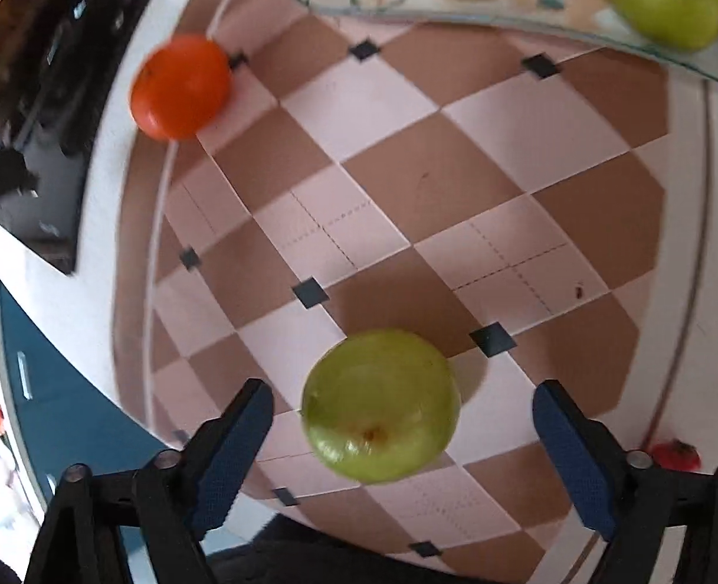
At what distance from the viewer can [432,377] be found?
108 mm

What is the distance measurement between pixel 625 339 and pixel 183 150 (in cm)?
25.2

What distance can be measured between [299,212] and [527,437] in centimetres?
14.3

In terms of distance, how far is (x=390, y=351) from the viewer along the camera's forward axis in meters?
0.11

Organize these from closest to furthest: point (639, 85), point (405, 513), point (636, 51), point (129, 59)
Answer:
point (636, 51) → point (639, 85) → point (405, 513) → point (129, 59)

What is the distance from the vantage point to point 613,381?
0.12 m

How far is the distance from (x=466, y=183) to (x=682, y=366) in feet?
0.41

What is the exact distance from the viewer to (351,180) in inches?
6.09

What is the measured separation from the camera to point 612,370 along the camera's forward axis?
0.392 ft

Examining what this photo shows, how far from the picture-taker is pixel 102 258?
9.35 inches

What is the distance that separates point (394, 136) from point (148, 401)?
9.29 inches

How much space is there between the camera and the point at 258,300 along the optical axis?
7.00 inches

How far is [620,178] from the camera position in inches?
4.42

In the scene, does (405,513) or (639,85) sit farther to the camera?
(405,513)

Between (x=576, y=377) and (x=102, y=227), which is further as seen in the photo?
(x=102, y=227)

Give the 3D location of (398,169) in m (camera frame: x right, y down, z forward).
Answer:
(0.016, -0.051, 0.147)

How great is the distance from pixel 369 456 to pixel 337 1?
0.18m

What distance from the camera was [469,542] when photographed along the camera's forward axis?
14.7 centimetres

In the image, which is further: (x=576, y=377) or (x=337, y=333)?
(x=337, y=333)

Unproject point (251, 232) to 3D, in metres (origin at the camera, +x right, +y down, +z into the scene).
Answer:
(-0.054, -0.029, 0.176)

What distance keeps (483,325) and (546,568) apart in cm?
14.2

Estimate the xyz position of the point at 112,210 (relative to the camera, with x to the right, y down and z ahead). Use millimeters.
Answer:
(-192, -60, 229)

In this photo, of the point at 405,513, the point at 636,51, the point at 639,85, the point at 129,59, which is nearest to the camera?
the point at 636,51
